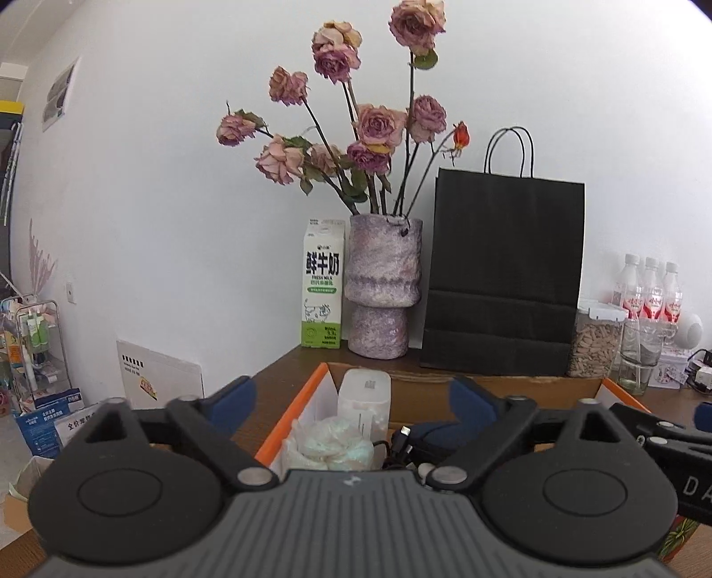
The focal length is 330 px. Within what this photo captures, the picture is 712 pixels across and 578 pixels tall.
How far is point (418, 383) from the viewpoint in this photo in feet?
1.096

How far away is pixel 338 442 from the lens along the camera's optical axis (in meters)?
0.195

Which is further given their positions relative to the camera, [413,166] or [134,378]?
[134,378]

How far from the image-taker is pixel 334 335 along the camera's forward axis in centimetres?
60.6

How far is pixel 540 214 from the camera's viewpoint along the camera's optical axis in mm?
460

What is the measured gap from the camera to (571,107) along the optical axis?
1.600 ft

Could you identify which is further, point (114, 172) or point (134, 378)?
point (134, 378)

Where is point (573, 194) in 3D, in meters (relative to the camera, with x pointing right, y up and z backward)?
(0.351, 0.164, -0.428)

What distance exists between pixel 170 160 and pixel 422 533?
0.988 m

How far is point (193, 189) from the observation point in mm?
761

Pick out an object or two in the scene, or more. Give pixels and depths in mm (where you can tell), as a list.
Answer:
- milk carton (323, 285): 593 mm
- cardboard box (499, 394)

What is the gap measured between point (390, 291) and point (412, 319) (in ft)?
0.331

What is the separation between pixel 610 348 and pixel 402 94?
0.628 meters

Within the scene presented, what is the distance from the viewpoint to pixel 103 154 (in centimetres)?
85.6

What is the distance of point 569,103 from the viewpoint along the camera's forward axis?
0.488 metres

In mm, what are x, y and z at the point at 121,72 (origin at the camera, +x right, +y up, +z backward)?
(-868, 842, -790)

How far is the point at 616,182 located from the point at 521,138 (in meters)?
0.224

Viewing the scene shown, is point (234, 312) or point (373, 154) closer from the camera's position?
point (373, 154)
